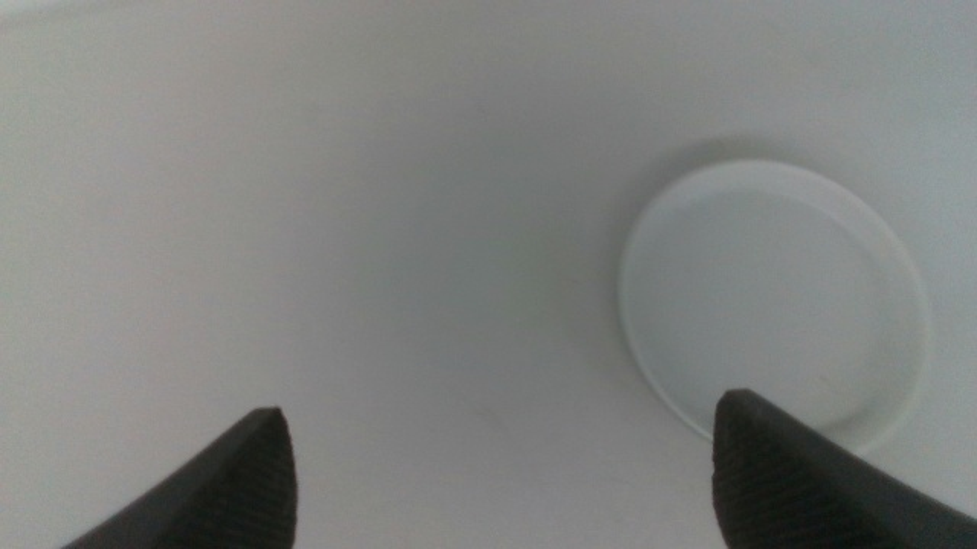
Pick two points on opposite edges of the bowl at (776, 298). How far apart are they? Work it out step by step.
Actual span: about 21.2 cm
Edge pixels: (618, 289), (928, 315)
Span in the image = sqrt((928 - 618)^2 + (315 - 289)^2) = 311 px
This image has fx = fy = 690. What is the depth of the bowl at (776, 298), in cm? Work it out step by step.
Distance from the camera = focal length * actual span / span in the image = 690 * 21.2 / 311 = 47.0 cm
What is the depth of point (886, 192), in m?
0.500
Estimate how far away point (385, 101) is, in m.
0.483
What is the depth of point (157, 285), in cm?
42.5
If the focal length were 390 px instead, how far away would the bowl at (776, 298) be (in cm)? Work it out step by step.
Distance from the camera = focal length * actual span / span in the image = 390 * 21.2 / 311 = 26.6 cm
